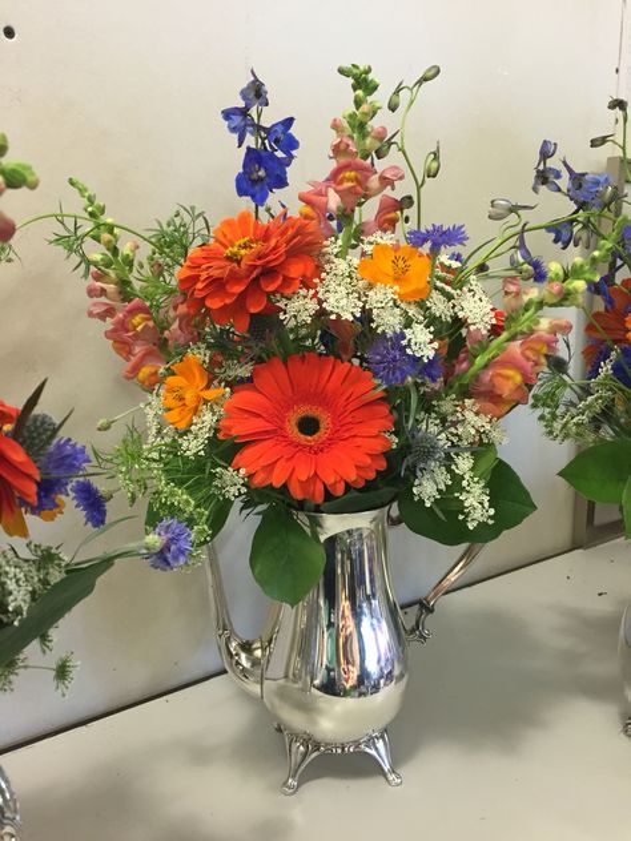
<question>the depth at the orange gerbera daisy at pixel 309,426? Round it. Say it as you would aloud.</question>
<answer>seventy-five centimetres</answer>
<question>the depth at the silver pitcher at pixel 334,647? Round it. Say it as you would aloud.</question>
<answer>eighty-two centimetres</answer>
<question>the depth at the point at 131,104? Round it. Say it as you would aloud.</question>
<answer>eighty-seven centimetres</answer>
